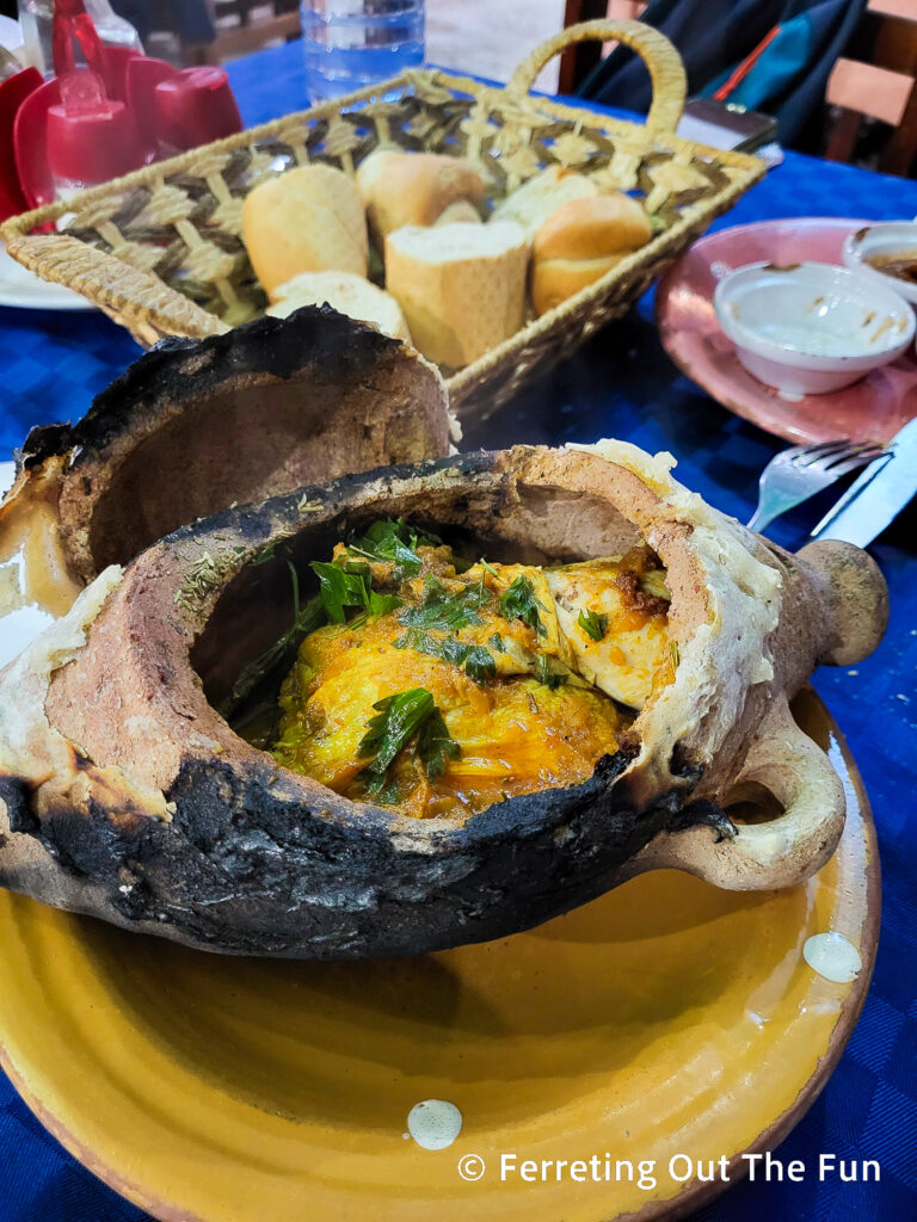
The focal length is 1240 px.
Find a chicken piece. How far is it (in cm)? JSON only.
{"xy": [623, 627], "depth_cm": 37.0}
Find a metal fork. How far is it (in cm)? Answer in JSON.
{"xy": [807, 474], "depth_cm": 54.4}
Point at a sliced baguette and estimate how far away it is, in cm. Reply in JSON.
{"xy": [459, 287], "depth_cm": 59.5}
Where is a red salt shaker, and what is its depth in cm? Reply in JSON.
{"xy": [90, 135], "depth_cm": 65.3}
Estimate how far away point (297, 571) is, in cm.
39.4
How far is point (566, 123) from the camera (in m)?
0.732
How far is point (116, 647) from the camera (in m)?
0.330
